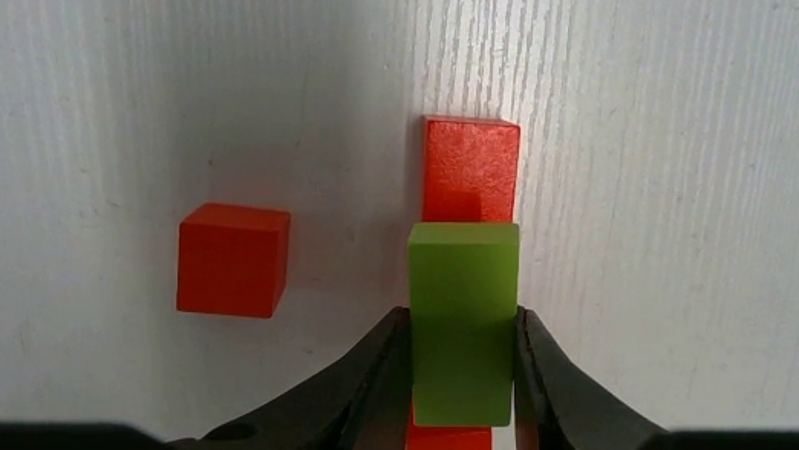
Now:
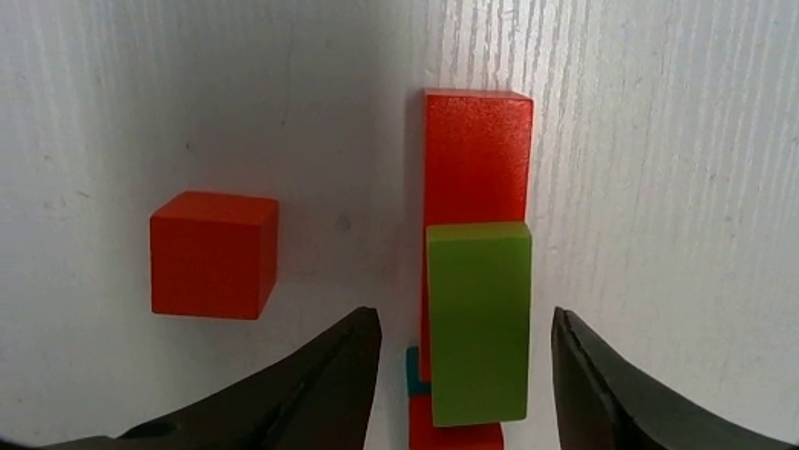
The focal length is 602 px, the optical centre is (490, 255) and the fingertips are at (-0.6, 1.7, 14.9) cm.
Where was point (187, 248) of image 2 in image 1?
[211, 252]
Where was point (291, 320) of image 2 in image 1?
[298, 322]
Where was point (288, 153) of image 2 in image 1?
[301, 171]
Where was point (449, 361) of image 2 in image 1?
[436, 363]
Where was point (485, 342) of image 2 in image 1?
[473, 342]
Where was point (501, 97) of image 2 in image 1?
[491, 123]
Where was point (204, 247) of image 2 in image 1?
[227, 250]
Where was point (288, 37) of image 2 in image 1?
[304, 68]
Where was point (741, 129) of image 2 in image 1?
[704, 155]
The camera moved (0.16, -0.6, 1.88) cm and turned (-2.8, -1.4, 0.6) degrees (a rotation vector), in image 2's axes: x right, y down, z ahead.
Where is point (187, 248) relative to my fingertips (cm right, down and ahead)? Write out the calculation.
In image 1: (211, 252)
Lens distortion: small
With the camera's turn undone = (211, 252) rotated by (2.8, 1.4, -0.6) degrees = (228, 226)
Disparity in x = 228 - 187 = 41 px
Pixels from centre = 228 - 490 = -262 px
Depth = (focal length * move right - pixels from centre * move ahead) / disparity = (602 * 0.16 - (-262) * 1.88) / 41 = (96.32 - (-492.56)) / 41 = 588.88 / 41 = 14.4 cm
Right of the camera = (x - centre x) * depth / focal length = (187 - 490) * 14.4 / 602 = -7.2 cm
Down from the camera = (y - centre y) * depth / focal length = (248 - 255) * 14.4 / 602 = -0.2 cm
From the fingertips = (right, down, depth) - fingertips = (-7.2, -0.2, 14.4) - (-0.6, 1.7, 14.9) = (-6.6, -1.9, -0.5) cm
Between the fingers? no
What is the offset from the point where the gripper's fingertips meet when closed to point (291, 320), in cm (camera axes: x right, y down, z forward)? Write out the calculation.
In image 1: (298, 322)
Lens distortion: small
With the camera's turn undone = (298, 322) rotated by (2.8, 1.4, -0.6) degrees = (315, 294)
Disparity in y = 294 - 320 = -26 px
Pixels from centre = 294 - 255 = 39 px
Depth = (focal length * move down - pixels from centre * move ahead) / disparity = (602 * (-0.6) - 39 * 1.88) / (-26) = (-361.2 - 73.32) / (-26) = -434.52 / (-26) = 16.7 cm
Right of the camera = (x - centre x) * depth / focal length = (291 - 490) * 16.7 / 602 = -5.5 cm
Down from the camera = (y - centre y) * depth / focal length = (320 - 255) * 16.7 / 602 = 1.8 cm
From the fingertips = (right, down, depth) - fingertips = (-5.5, 1.8, 16.7) - (-0.6, 1.7, 14.9) = (-4.9, 0.1, 1.8) cm
Between the fingers? maybe
